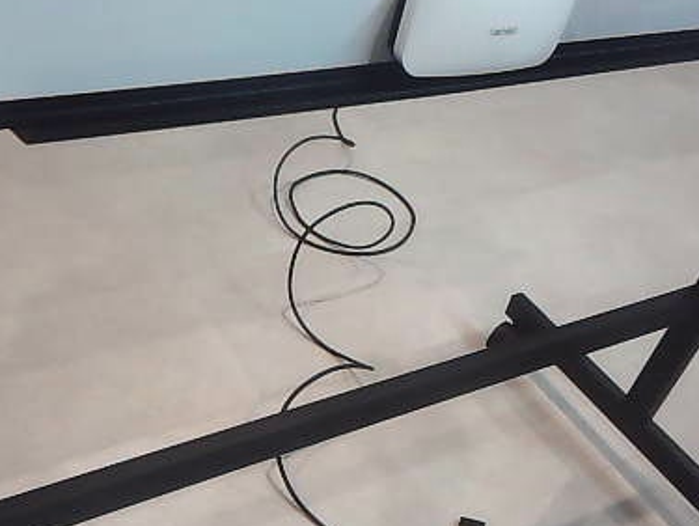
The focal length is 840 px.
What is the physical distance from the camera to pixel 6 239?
55.00 inches

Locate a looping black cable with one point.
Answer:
(330, 237)

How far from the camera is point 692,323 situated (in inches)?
42.83

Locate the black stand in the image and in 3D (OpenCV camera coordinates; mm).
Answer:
(625, 405), at (382, 200, 1212)

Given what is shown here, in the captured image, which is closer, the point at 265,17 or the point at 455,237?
the point at 265,17

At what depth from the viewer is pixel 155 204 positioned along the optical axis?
5.085 ft

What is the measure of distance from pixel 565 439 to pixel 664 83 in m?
1.446

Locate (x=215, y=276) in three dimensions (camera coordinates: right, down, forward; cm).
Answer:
(-22.7, 2.3, 142.1)

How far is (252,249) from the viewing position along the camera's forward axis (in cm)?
150.2

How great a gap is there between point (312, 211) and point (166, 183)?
11.16 inches

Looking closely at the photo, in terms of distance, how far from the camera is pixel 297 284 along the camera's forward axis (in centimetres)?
144.8

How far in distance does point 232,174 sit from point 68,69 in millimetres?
1224

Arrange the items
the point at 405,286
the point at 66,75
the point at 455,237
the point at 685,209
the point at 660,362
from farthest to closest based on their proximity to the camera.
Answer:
the point at 685,209 → the point at 455,237 → the point at 405,286 → the point at 660,362 → the point at 66,75

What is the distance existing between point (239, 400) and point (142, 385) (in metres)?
0.143

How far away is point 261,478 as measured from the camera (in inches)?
43.77

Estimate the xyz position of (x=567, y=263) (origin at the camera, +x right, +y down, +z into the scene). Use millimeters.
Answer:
(407, 4, 1648)

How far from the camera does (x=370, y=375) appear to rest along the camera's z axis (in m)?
1.299

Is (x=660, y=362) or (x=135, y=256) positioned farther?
(x=135, y=256)

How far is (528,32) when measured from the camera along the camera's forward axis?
57.7cm
